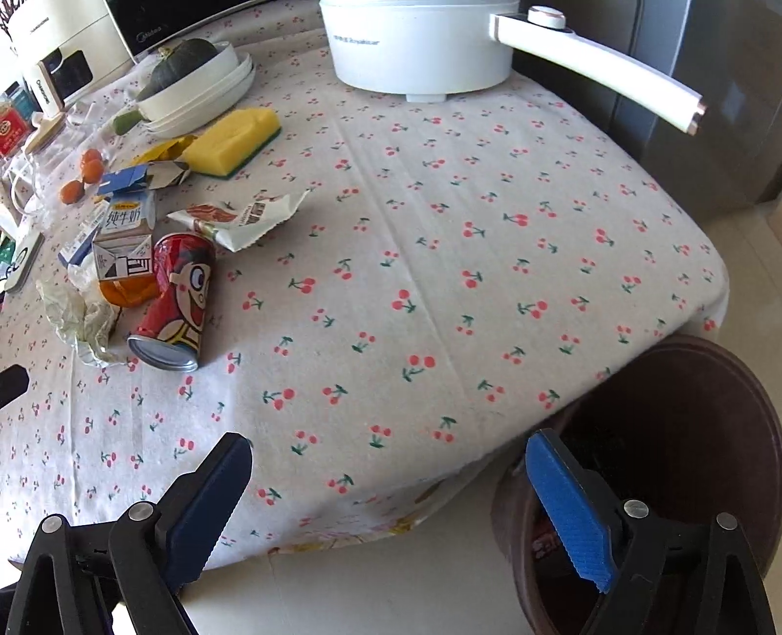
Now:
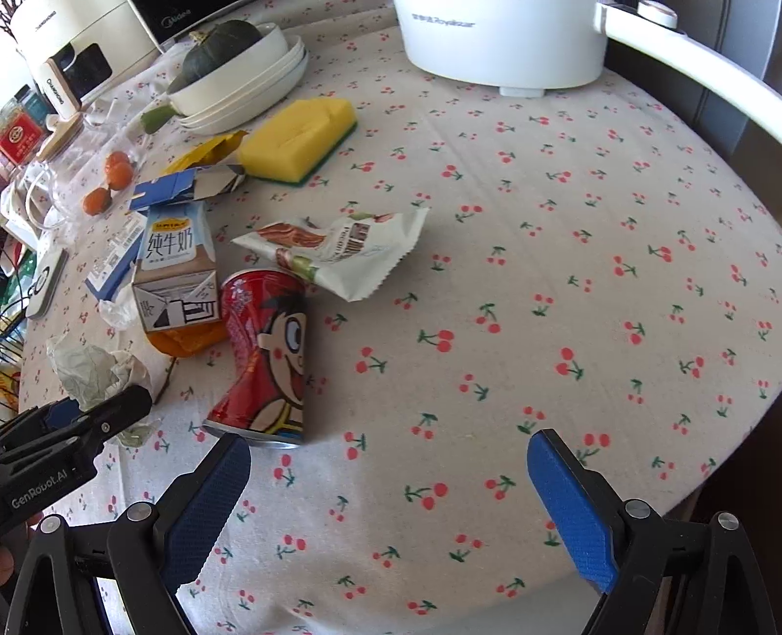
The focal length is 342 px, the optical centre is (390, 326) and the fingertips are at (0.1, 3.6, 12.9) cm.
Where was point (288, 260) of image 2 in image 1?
[200, 226]
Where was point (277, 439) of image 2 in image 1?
[180, 357]
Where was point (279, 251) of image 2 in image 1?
[196, 220]
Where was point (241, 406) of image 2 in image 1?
[152, 322]
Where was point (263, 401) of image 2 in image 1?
[168, 319]
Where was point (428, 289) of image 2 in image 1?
[303, 250]
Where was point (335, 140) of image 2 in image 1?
[259, 143]
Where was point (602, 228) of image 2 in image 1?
[460, 201]
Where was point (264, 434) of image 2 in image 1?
[167, 345]
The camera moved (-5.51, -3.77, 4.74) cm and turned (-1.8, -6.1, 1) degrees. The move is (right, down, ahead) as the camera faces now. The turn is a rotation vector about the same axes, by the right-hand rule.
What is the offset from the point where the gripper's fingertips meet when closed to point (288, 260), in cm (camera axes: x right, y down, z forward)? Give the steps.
Same point in image 1: (200, 226)
Lens distortion: too large to triangulate
Depth by eye: about 16.7 cm
Right of the camera: about -5.2 cm
Down from the camera: about -3.4 cm
Offset = (right, down, depth) - fingertips = (-5.2, -3.4, 16.7) - (0.1, 3.6, 12.9) = (-5.3, -7.0, 3.8) cm
Between the fingers? no
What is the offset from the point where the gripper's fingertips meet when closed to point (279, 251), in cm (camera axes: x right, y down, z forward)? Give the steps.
Same point in image 1: (196, 220)
Lens distortion: too large to triangulate
Depth by eye: about 17.1 cm
Right of the camera: about -5.8 cm
Down from the camera: about -4.0 cm
Offset = (right, down, depth) - fingertips = (-5.8, -4.0, 17.1) - (0.1, 3.6, 12.9) = (-5.9, -7.6, 4.2) cm
Between the fingers? no
